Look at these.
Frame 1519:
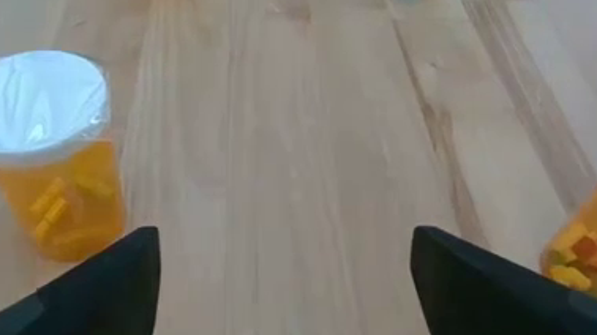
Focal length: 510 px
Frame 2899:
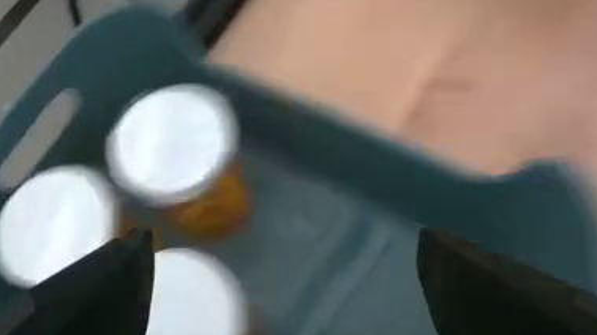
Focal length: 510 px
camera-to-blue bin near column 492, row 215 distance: 0.19 meters
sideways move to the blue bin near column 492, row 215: 0.08 meters right
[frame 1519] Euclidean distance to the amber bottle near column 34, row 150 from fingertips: 0.08 meters
